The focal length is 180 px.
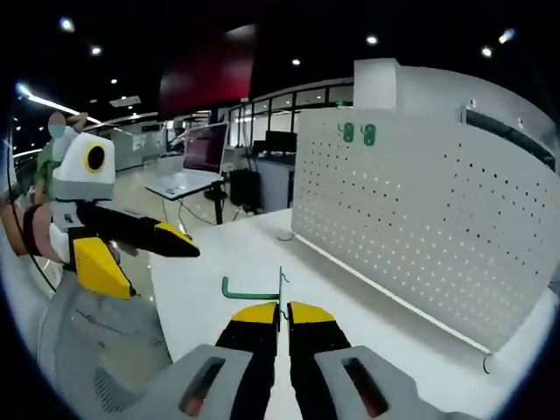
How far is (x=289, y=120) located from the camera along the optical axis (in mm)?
4306

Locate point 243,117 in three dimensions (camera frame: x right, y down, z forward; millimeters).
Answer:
(-1281, -3191, 5294)

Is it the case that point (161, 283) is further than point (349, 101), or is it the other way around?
point (349, 101)

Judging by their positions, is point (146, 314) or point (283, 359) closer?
point (283, 359)

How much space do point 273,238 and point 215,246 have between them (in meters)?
0.174

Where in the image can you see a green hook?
(250, 296)

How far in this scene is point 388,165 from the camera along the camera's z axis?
29.9 centimetres

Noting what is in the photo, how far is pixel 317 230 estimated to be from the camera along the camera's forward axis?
19.51 inches

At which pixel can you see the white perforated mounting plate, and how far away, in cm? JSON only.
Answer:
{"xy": [420, 210], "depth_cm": 26.5}

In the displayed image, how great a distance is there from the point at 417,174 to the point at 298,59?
11.886 ft

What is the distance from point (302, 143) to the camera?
469 mm

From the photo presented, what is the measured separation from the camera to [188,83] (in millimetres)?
569

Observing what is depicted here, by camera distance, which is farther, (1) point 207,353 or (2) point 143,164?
(2) point 143,164

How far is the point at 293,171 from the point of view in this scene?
2280 mm

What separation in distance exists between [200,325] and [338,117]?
0.500 meters

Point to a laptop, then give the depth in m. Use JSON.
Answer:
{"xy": [203, 149], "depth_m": 0.777}

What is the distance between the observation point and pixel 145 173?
14.210 feet

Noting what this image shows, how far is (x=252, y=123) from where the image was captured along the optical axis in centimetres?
527.5

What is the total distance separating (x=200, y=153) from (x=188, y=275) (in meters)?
0.628

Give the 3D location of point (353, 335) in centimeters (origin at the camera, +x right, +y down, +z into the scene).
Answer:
(12.2, 20.9, 25.7)
